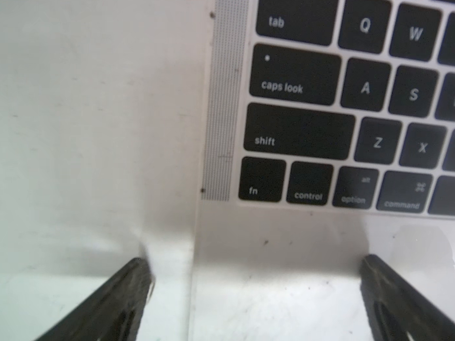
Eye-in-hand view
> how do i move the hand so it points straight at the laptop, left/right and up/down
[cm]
right by 5 and up by 5
